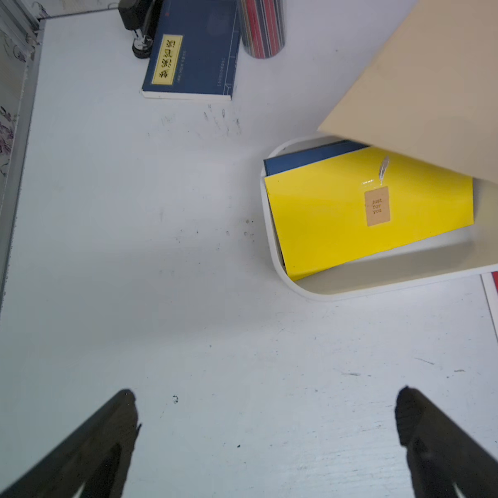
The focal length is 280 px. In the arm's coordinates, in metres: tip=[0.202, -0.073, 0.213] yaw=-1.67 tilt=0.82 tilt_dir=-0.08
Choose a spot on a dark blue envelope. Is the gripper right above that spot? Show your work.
Dark blue envelope: at (311, 158)
Where the gripper would land: (278, 370)
Error right in the image: about 0.034 m
Error up in the image: about 0.180 m
Image right, in the arm's axes = (cos(yaw), sin(yaw)) = (cos(-1.67), sin(-1.67)) = (-0.099, -0.995)
Image up, in the arm's axes = (-sin(yaw), cos(yaw)) = (0.995, -0.099)
Move = error right * image right + error up * image up = 0.034 * (-0.099, -0.995) + 0.180 * (0.995, -0.099) = (0.176, -0.052) m
Goal = tip + move = (0.202, -0.073) + (0.176, -0.052) = (0.378, -0.125) m
Distance to move = sqrt(0.176^2 + (-0.052)^2) = 0.184 m
Lined up (within 0.02 m)? 0.184 >= 0.02, so no
